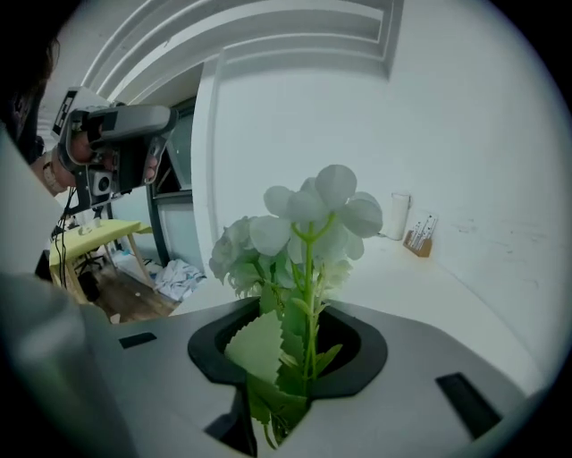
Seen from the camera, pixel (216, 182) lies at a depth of 65 cm.
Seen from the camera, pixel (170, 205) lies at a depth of 106 cm.
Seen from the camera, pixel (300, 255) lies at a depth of 9 cm.
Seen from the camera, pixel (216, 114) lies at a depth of 54 cm.
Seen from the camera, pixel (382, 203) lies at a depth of 55 cm.
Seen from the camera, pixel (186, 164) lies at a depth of 111 cm.
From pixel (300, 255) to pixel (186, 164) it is 160 cm.
